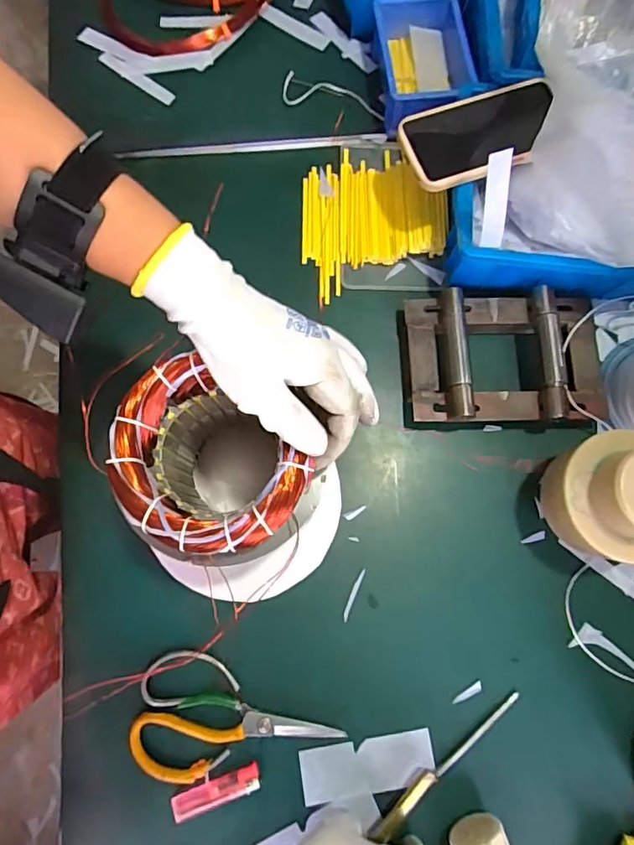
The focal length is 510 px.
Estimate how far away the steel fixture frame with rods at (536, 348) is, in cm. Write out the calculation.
Opposite edges: (401, 354), (598, 354)
Physical size ≈ 20.4 cm
Size in the image = 598 − 401 = 197 px
Distance from the camera = focal length × physical size / size in the image = 510 × 20.4 / 197 = 52.8 cm
